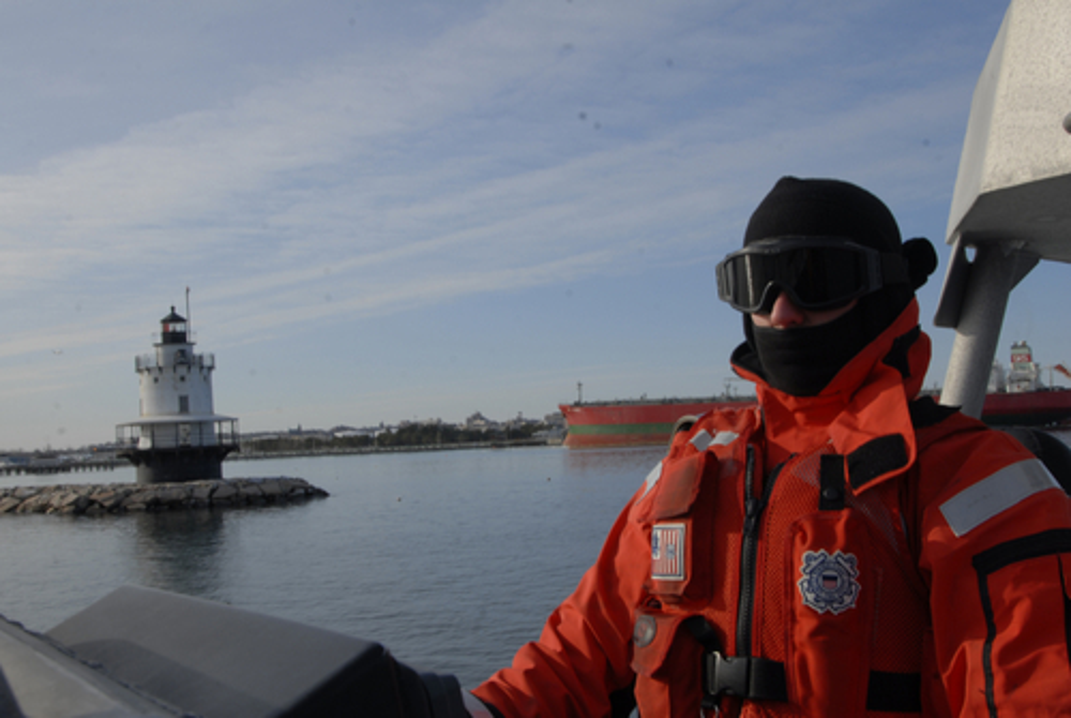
In the real world, how wide is the black balaclava? Give it in m.
=> 0.24
The ski goggles at (806, 273) and the buckle at (742, 678): distance? Give it in m.
=> 0.44
Can u tell how long the ski goggles is
Give it in m.
=> 0.21
